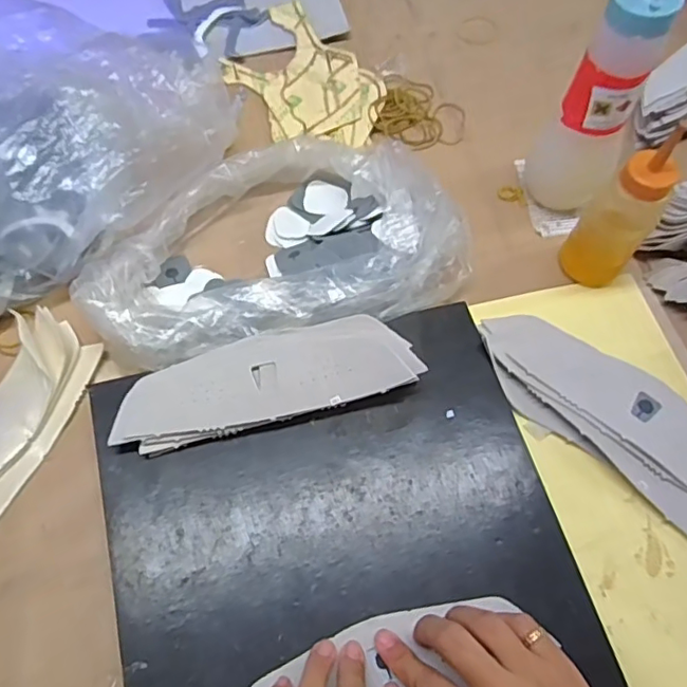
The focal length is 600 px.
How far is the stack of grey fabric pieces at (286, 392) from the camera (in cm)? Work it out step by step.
Opposite edges: (107, 440), (419, 358)
Actual size ≈ 23.5 cm
Size in pixels = √((419 - 107)² + (440 - 358)²) = 323 px
Distance = focal length · actual size / size in pixels = 600 · 23.5 / 323 = 43.7 cm
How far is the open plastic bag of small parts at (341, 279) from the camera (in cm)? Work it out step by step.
Opposite edges: (69, 292), (458, 206)
Actual size ≈ 33.2 cm
Size in pixels = √((458 - 69)² + (292 - 206)²) = 398 px
Distance = focal length · actual size / size in pixels = 600 · 33.2 / 398 = 50.1 cm
